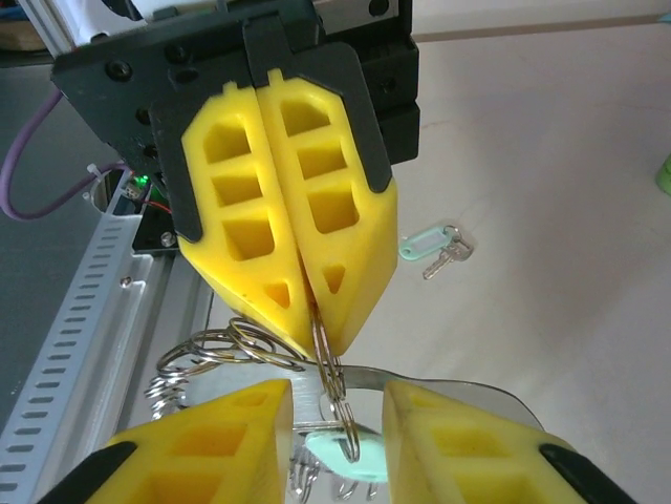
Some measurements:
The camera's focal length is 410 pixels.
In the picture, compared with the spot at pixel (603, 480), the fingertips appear higher.
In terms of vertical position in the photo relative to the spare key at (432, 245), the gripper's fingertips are further down.
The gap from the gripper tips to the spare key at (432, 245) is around 0.275 m.
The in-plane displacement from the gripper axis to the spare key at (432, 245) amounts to 0.081 m to the right and 0.081 m down.
